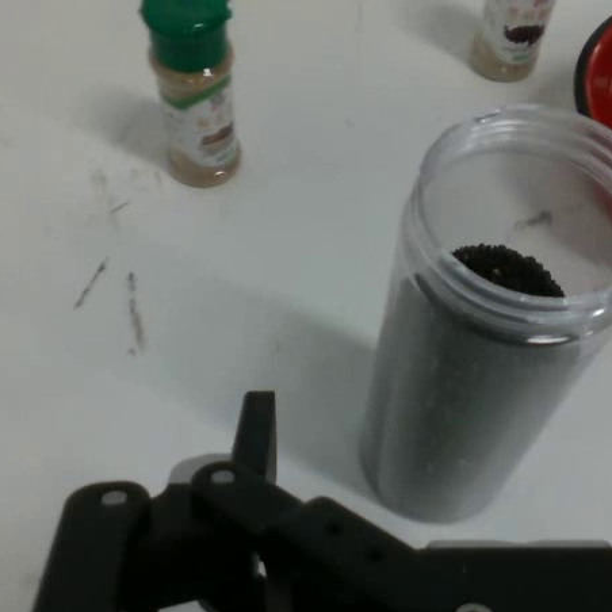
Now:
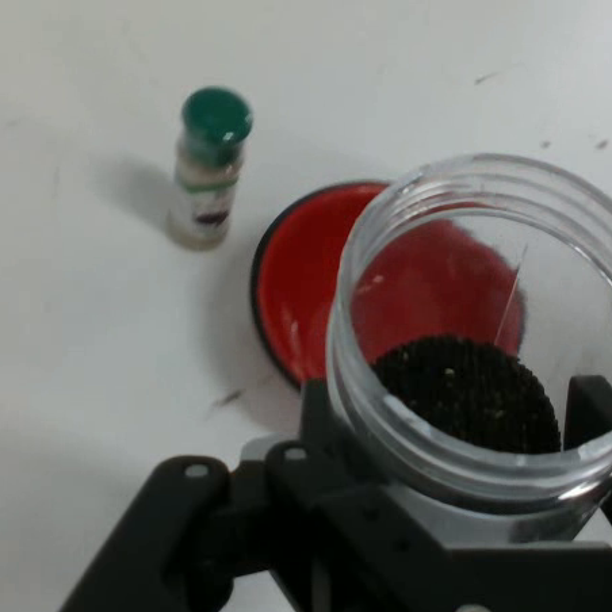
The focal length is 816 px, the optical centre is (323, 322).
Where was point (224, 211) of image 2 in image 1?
[539, 25]
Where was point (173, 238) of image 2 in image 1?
[474, 68]
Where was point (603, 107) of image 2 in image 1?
out of view
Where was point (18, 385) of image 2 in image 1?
[318, 191]
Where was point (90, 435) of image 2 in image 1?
[388, 243]
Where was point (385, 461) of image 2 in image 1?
moved
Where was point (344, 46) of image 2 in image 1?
out of view
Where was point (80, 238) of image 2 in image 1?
[381, 66]
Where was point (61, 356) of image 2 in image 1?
[360, 169]
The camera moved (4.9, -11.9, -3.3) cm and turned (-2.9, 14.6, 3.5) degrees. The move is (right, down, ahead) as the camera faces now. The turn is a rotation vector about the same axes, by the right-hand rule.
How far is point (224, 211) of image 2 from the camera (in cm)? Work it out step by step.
In image 1: (539, 25)
Lens distortion: small
With the camera's turn undone = (539, 25) rotated by (2.9, -14.6, -3.5) degrees = (309, -19)
Parallax in y = -19 − 211 = -230 px
Pixels from centre = -19 − 322 = -341 px
Depth = (focal length × move down − pixels from centre × move ahead) / parallax = (816 × (-11.9) − (-341) × (-3.3)) / (-230) = (-9710.4 − 1125.3) / (-230) = -10835.7 / (-230) = 47.1 cm
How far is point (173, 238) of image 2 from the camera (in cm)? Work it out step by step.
In image 1: (474, 68)
Lens distortion: small
With the camera's turn undone = (474, 68) rotated by (2.9, -14.6, -3.5) degrees = (248, 23)
Parallax in y = 23 − 238 = -215 px
Pixels from centre = 23 − 322 = -299 px
Depth = (focal length × move down − pixels from centre × move ahead) / parallax = (816 × (-11.9) − (-299) × (-3.3)) / (-215) = (-9710.4 − 986.7) / (-215) = -10697.1 / (-215) = 49.8 cm
